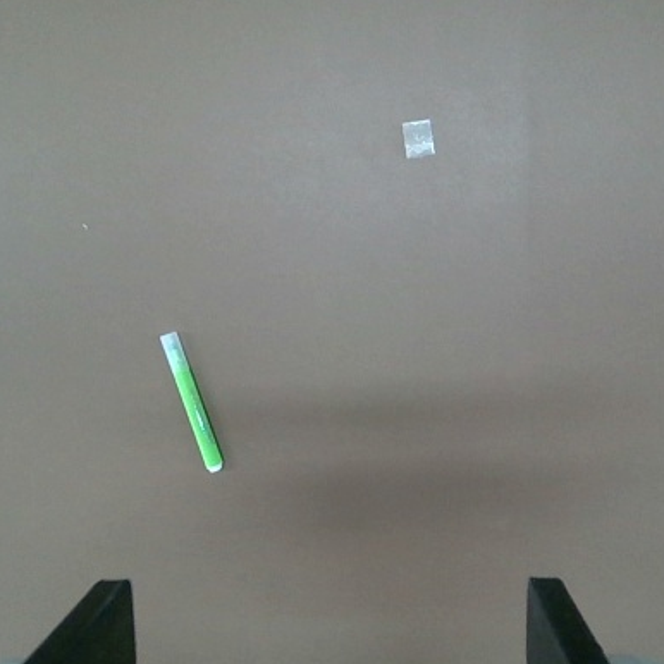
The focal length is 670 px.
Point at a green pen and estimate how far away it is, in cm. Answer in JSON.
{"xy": [171, 343], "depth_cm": 58.6}
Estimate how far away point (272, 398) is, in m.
0.597
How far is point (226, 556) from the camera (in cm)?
62.5
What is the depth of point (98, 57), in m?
0.554
